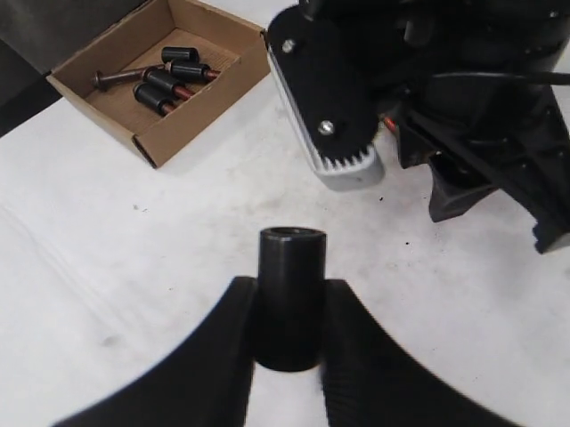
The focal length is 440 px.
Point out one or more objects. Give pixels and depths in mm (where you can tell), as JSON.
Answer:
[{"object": "black sleeve", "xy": [293, 298], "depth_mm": 108}, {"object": "cardboard box", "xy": [209, 84]}]

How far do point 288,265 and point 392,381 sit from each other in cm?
4.2

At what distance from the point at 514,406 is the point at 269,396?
0.124m

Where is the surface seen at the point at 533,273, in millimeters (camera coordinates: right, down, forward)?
(141, 45, 254)

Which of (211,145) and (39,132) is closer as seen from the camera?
(211,145)

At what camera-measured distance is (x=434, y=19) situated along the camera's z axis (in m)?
0.160

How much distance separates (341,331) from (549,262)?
21.7 centimetres

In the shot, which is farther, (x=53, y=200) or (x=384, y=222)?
(x=53, y=200)

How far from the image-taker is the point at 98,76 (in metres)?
0.437

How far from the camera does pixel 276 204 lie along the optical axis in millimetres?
321

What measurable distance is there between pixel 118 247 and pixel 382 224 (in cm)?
19.2

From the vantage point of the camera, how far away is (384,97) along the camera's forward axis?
6.72 inches

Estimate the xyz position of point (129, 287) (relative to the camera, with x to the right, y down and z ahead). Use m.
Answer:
(-0.108, 0.064, 0.305)

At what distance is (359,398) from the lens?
70 millimetres

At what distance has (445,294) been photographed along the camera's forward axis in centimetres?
25.7

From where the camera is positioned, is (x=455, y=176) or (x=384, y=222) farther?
(x=384, y=222)

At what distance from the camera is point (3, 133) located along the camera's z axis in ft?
1.448

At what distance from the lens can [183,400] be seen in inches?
2.51
